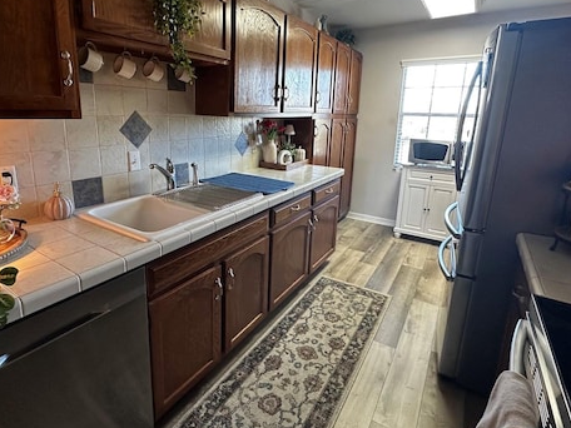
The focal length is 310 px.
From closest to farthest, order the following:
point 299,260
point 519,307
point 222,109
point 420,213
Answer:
1. point 519,307
2. point 222,109
3. point 299,260
4. point 420,213

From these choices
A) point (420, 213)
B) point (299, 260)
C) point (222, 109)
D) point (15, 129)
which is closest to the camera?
point (15, 129)

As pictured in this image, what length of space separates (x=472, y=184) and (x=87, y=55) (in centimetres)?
188

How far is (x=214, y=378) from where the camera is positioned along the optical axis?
1.74 meters

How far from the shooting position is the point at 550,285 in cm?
112

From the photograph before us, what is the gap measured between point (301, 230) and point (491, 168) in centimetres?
119

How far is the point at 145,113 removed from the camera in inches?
64.9

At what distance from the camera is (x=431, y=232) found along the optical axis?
12.0 feet

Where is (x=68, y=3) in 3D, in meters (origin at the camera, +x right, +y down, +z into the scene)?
(-0.74, -0.72, 0.92)

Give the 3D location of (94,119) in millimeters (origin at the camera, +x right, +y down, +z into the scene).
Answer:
(-949, -470, 1413)

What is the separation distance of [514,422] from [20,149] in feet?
5.78

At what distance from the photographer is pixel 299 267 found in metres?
2.43

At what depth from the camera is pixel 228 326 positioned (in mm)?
1715

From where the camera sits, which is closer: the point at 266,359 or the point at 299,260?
the point at 266,359

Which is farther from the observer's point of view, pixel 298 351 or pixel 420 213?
pixel 420 213

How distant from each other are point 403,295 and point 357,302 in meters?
0.41

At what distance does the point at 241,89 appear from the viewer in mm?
1819

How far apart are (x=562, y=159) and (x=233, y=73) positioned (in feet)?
5.30

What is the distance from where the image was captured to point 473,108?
1917mm

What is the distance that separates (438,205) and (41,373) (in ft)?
11.7

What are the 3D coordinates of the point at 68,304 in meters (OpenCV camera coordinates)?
(-0.65, 0.26, 0.90)

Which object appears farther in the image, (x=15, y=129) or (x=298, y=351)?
(x=298, y=351)

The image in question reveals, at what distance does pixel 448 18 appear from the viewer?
327cm
